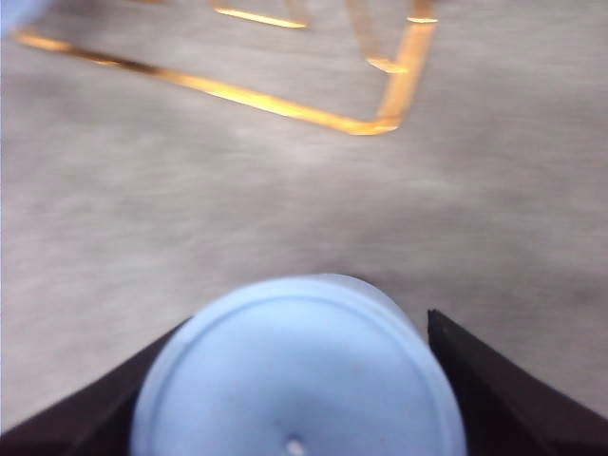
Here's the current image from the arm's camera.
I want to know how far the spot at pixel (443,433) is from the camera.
0.07 metres.
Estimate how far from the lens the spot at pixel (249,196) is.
0.20 metres.
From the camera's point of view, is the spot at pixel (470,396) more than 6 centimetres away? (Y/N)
Y.
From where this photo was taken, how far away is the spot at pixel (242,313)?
0.08 metres.
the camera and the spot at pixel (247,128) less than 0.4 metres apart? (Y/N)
Y.
